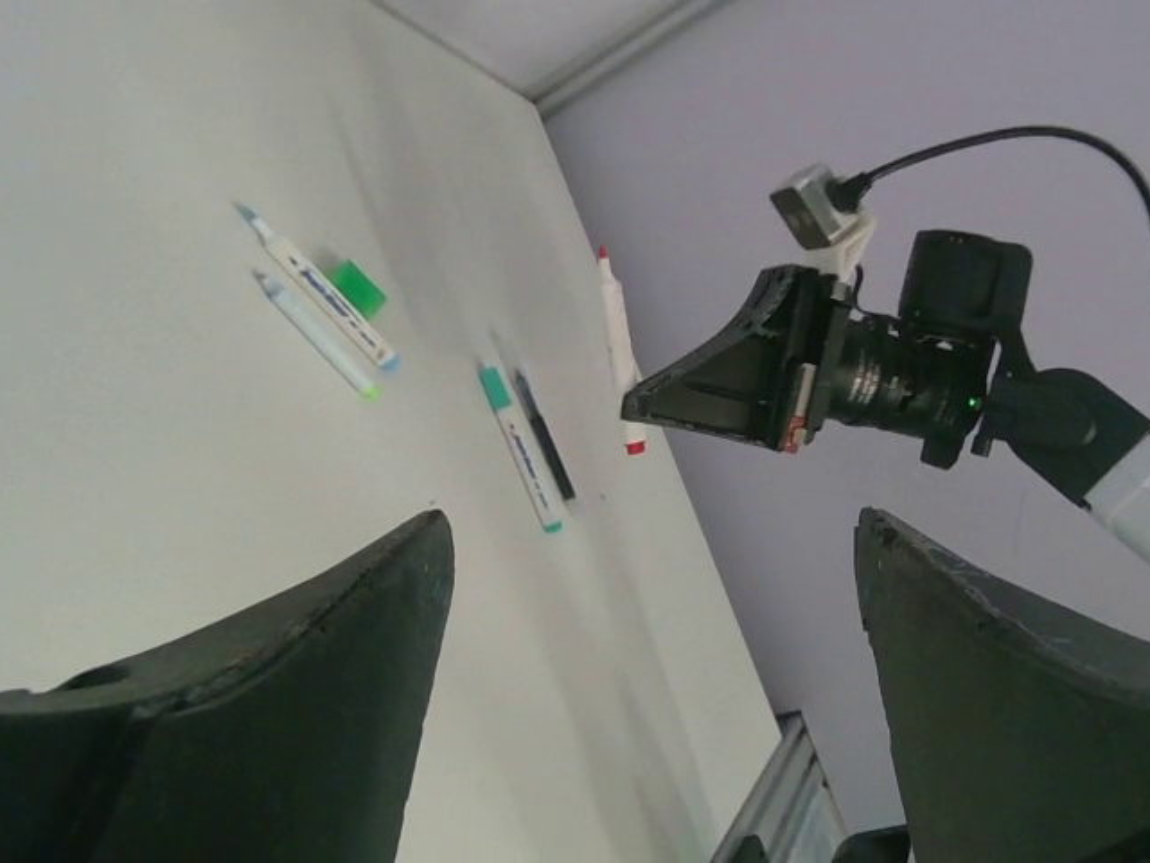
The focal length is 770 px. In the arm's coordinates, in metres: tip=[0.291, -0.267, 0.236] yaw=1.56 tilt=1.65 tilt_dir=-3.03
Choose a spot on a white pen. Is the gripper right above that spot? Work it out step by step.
White pen: pixel (295, 306)
Going straight down, the gripper lands at: (16, 795)
Gap right in the picture ≈ -0.013 m, after correcting for the viewing angle (in raw pixels, the point is right of the landing spot)
Gap up in the picture ≈ 0.242 m
Picture right, in the arm's axes = (cos(yaw), sin(yaw)) = (cos(1.56), sin(1.56)) = (0.011, 1.000)
Picture up, in the arm's axes = (-sin(yaw), cos(yaw)) = (-1.000, 0.011)
Move = gap right × picture right + gap up × picture up = -0.013 × (0.011, 1.000) + 0.242 × (-1.000, 0.011) = (-0.242, -0.010) m
Goal = tip + move = (0.291, -0.267) + (-0.242, -0.010) = (0.049, -0.277) m
Distance to move = √((-0.242)² + (-0.010)²) = 0.242 m
Lined up (within 0.02 m)? 0.242 ≥ 0.02, so no
